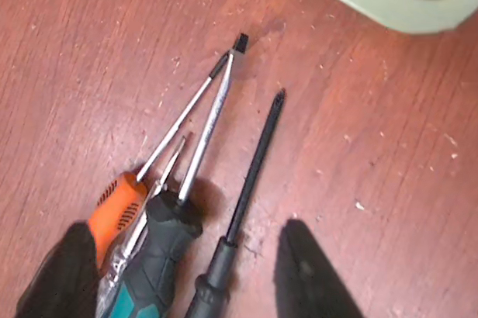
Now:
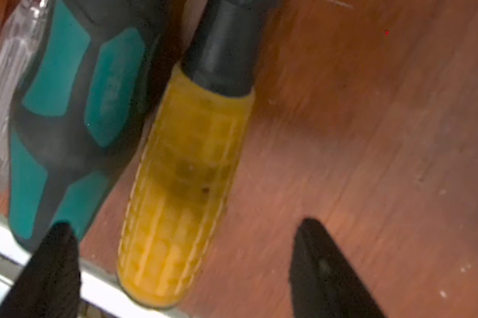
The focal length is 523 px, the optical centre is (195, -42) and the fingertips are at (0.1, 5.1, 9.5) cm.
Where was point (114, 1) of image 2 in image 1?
[147, 289]
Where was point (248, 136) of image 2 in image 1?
out of view
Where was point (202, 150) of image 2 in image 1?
out of view
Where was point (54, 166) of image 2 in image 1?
out of view
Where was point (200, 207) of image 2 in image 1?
out of view
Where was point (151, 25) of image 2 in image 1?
[163, 306]
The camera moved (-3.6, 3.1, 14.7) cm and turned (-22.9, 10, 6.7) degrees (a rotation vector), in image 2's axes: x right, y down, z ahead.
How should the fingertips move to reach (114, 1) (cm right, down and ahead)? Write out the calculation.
In image 1: (147, 289)
Lens distortion: small, but non-square pixels can throw off triangulation
Estimated depth ≈ 10.5 cm
Right of the camera = (x - centre x) · depth / focal length = (114 - 195) · 10.5 / 523 = -1.6 cm
Down from the camera = (y - centre y) · depth / focal length = (1 - (-42)) · 10.5 / 523 = 0.9 cm
Offset = (right, down, depth) - fingertips = (-1.6, 0.9, 10.5) - (0.1, 5.1, 9.5) = (-1.7, -4.2, 1.0) cm
Would the fingertips close on that exact spot? no
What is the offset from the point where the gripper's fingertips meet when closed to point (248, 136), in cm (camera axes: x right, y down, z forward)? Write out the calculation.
In image 1: out of view, so can't triangulate
Estimated depth ≈ 12.8 cm
Right of the camera ≈ 1.3 cm
Down from the camera ≈ 4.0 cm
Offset = (right, down, depth) - fingertips = (1.3, 4.0, 12.8) - (0.1, 5.1, 9.5) = (1.2, -1.1, 3.3) cm
Would the fingertips close on that exact spot? no
